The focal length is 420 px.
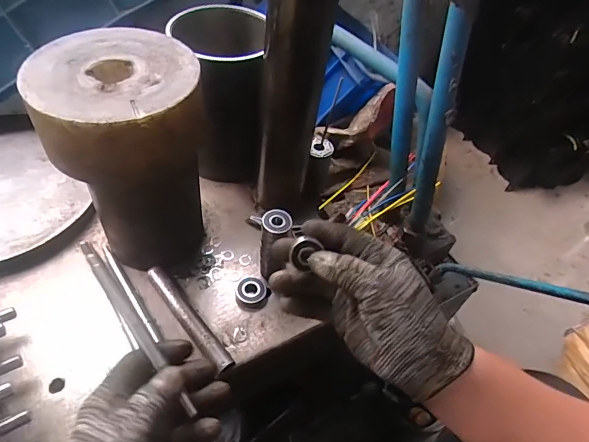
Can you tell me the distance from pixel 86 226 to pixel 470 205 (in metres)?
1.135

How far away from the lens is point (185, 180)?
42.6cm

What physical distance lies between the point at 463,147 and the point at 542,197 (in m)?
0.292

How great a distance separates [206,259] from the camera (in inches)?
19.69

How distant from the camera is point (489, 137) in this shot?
1.403 metres

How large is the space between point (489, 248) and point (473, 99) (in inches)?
19.56

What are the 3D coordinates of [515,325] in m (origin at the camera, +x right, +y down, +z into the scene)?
(0.539, 0.255, 1.060)

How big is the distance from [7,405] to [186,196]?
254 mm

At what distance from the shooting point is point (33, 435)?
0.366m

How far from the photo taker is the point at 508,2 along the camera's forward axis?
132.8 centimetres

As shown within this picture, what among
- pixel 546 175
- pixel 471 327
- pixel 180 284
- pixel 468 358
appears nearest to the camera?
pixel 468 358

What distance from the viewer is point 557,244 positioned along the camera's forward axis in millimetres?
1192

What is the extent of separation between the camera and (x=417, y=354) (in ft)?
1.041

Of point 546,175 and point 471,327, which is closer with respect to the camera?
point 471,327

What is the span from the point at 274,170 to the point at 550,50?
1.035 m

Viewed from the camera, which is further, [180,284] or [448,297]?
[448,297]

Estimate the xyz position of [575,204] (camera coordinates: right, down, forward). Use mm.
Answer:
(848, -49, 1314)

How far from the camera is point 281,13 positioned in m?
0.370

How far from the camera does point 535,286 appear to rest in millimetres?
473

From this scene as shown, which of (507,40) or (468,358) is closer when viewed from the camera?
(468,358)

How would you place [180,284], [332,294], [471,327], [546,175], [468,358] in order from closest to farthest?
[468,358] < [332,294] < [180,284] < [471,327] < [546,175]

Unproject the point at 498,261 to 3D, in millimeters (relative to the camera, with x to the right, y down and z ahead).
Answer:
(591, 117, 1253)

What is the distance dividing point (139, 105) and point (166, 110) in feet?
0.072
